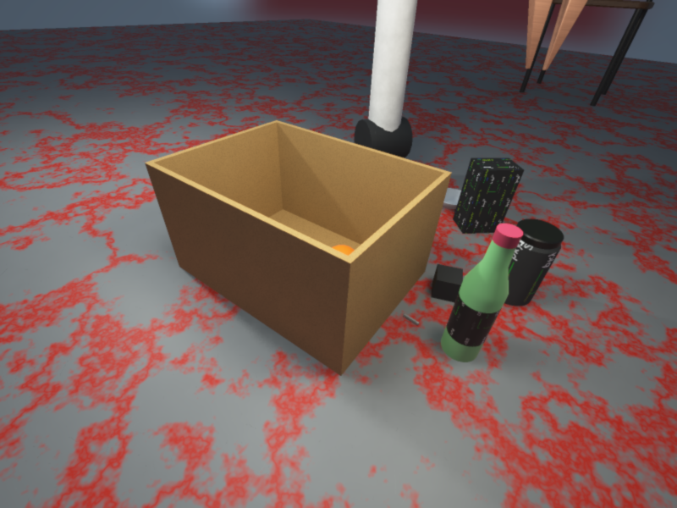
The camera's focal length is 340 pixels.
**Next, the distance between point (376, 187) and the jar seen at (531, 259). No need to be exact. Don't use digits.**
thirty centimetres

**Which is farther from the spot the photo was taken from, the jar seen at (531, 259) or the box seen at (487, 194)?**
the box

**Report the depth value at the cube seen at (447, 283). No need to be exact. Don't use digits.**
sixty-one centimetres

**Would you say point (666, 169) or the bottle seen at (481, 297) is farther from the camera?**
point (666, 169)

**As seen in the photo, which lies farther from the camera: point (212, 386) or point (376, 187)?**
point (376, 187)

**Under 90 centimetres from the camera, point (404, 260)?**
yes

**Along the viewing direction, how far away is point (465, 218)? No need to be exact. Don't use digits.**
seventy-nine centimetres

**Along the viewing direction, how far away is point (364, 130)? No need to be exact. Don't use digits.**
eighty-six centimetres

